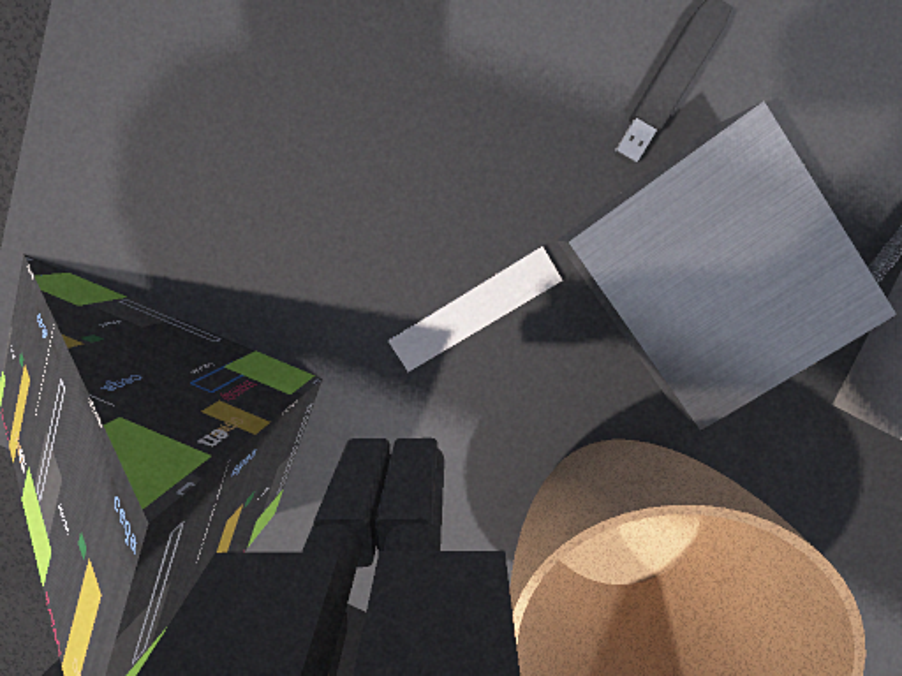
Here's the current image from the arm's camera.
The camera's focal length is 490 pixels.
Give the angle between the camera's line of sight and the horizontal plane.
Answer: around 77°
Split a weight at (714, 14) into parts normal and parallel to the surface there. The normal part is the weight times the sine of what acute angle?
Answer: around 83°
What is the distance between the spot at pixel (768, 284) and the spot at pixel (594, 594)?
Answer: around 5.4 inches
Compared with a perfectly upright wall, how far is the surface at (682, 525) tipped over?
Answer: around 90°
